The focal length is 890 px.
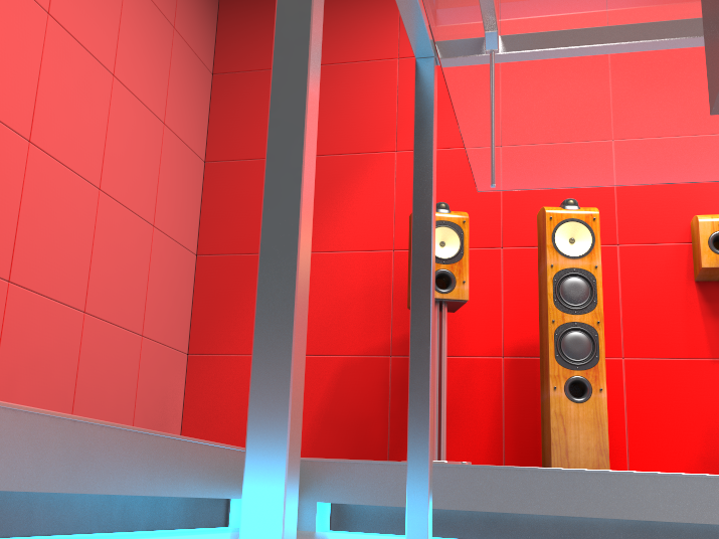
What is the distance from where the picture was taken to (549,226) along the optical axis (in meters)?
3.50

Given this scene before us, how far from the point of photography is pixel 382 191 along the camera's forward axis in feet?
14.1

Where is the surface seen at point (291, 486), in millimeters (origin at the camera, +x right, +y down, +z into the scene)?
(-37, 118, 489)

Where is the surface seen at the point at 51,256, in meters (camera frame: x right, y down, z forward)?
(-1.11, -0.04, 3.15)

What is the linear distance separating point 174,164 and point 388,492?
191cm

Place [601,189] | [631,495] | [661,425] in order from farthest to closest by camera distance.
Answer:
[601,189] > [661,425] > [631,495]

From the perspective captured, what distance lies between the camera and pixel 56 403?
125 inches

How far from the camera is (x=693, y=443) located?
3.73 m

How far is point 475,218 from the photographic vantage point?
4166 millimetres

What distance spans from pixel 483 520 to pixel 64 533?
1.64 metres

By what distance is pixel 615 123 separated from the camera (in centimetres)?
86

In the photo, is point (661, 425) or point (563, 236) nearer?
point (563, 236)

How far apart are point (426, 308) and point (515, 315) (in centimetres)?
305

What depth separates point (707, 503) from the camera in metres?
2.94

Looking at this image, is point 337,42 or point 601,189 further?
point 337,42

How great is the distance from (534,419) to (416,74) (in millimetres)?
2994

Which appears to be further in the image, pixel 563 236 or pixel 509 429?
pixel 509 429

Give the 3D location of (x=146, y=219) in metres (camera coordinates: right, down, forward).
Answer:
(-0.94, -0.22, 3.89)

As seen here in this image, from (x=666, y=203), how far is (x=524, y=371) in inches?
38.1

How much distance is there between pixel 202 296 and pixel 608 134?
364 centimetres

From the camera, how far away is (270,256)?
1.69 ft

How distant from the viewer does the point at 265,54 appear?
15.2 ft

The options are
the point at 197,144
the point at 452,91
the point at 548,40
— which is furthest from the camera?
the point at 197,144
